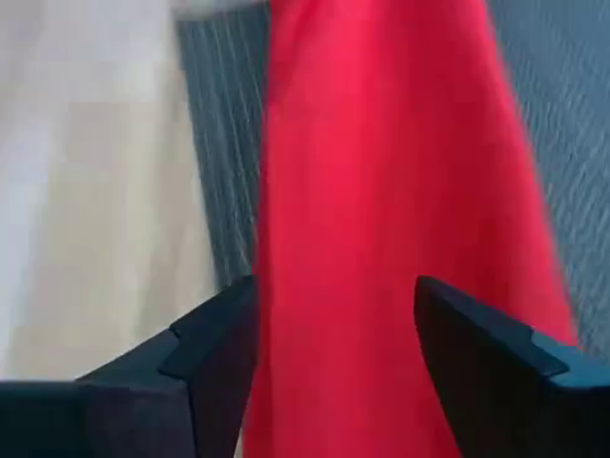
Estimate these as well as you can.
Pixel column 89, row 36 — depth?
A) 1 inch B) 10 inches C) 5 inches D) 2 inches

B

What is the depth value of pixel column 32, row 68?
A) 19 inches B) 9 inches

B

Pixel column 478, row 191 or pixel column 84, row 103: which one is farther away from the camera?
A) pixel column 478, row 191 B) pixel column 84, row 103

B

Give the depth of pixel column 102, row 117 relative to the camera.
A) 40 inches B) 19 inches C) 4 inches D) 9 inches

D

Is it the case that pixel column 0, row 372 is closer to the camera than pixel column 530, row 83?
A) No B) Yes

B

